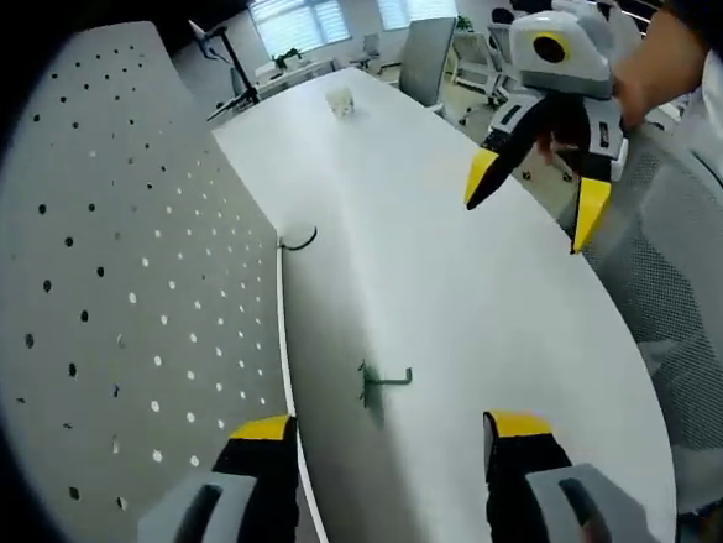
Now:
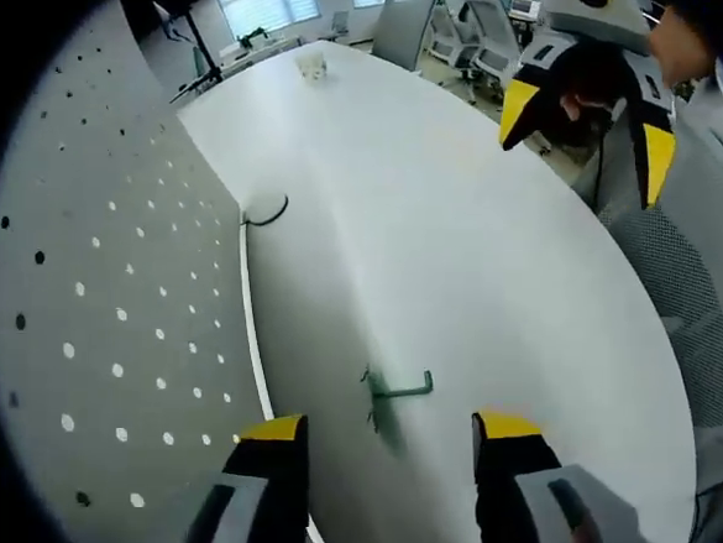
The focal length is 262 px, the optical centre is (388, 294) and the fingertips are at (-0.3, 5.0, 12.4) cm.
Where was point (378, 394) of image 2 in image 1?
[369, 381]
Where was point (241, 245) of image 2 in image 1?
[277, 265]
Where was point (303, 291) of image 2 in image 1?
[325, 305]
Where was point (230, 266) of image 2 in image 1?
[268, 282]
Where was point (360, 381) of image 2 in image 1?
[357, 370]
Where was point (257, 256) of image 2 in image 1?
[290, 276]
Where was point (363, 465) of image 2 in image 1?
[353, 434]
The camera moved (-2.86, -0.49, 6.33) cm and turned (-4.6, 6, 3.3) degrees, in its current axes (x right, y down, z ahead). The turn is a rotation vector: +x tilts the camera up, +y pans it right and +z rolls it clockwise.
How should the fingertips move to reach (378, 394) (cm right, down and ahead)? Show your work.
Match in image 1: (369, 381)
Lens distortion: small
Without the rotation = (369, 381) rotated by (4.6, -6, -3.3) degrees = (346, 361)
Shift in y = 361 - 394 = -33 px
Pixels from centre = 361 - 294 = 67 px
Depth = (focal length · move down - pixels from centre · move ahead) / shift = (262 · (-0.49) - 67 · 6.33) / (-33) = (-128.38 - 424.11) / (-33) = -552.49 / (-33) = 16.7 cm
Right of the camera ≈ -0.7 cm
Down from the camera ≈ 6.8 cm
Offset = (right, down, depth) - fingertips = (-0.7, 6.8, 16.7) - (-0.3, 5.0, 12.4) = (-0.4, 1.8, 4.3) cm
Between the fingers? no
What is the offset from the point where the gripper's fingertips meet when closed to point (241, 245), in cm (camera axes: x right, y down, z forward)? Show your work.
Match in image 1: (277, 265)
Lens distortion: too large to triangulate
Depth ≈ 23.4 cm
Right of the camera ≈ -14.9 cm
Down from the camera ≈ -5.0 cm
Offset = (right, down, depth) - fingertips = (-14.9, -5.0, 23.4) - (-0.3, 5.0, 12.4) = (-14.6, -10.0, 11.0) cm
Between the fingers? no
